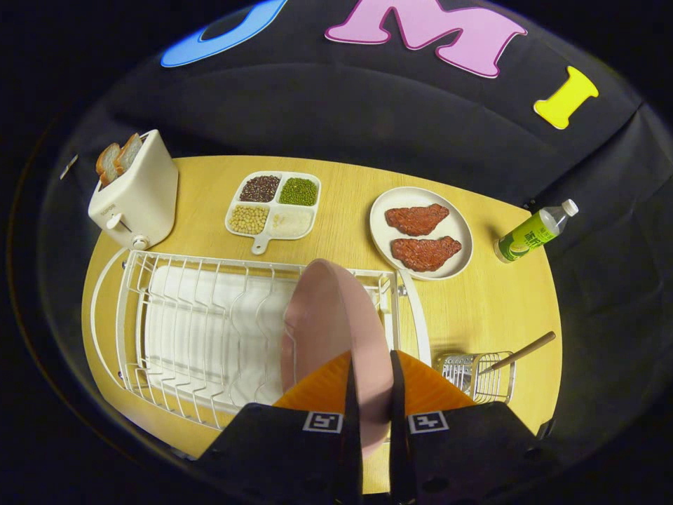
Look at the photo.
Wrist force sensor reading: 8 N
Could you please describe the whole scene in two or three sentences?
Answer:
A wooden table holds a white dish rack, a toaster with bread in it, a divided dish of beans and grains, a plate with two pieces of reddish-brown meat, a bottle with a green label and a wire utensil holder. In the foreground, a gripper with orange and black parts is at a pink dish over the rack. Behind the table is a black backdrop with large colourful letters.
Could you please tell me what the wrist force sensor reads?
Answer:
8 N
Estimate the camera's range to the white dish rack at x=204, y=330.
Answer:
27.9 centimetres
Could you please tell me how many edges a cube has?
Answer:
A cube has twelve edges.
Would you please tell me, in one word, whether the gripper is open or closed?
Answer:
Closed
